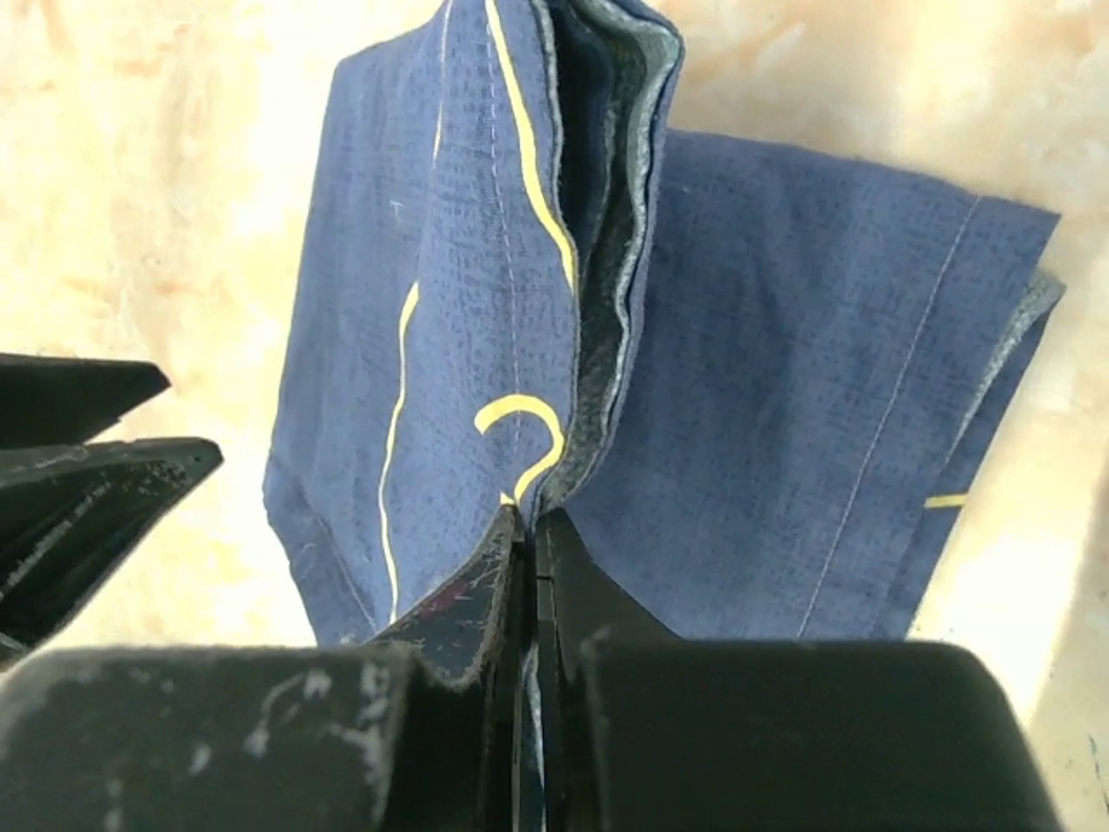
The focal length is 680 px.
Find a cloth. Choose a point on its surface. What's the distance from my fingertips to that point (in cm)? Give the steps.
Where the fingertips would meet: at (537, 514), depth ≈ 14.9 cm
Cloth: at (733, 351), depth ≈ 24.7 cm
Ahead = object depth - fingertip depth = 24.7 - 14.9 = 9.8 cm
Right of the fingertips ≈ 6.9 cm
Down from the fingertips ≈ -4.6 cm
Total distance = sqrt(ahead^2 + right^2 + down^2) = sqrt(9.8^2 + 6.9^2 + (-4.6)^2) = 12.8 cm
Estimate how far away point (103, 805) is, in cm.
2.9
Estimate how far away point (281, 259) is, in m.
0.36
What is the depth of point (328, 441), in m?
0.33
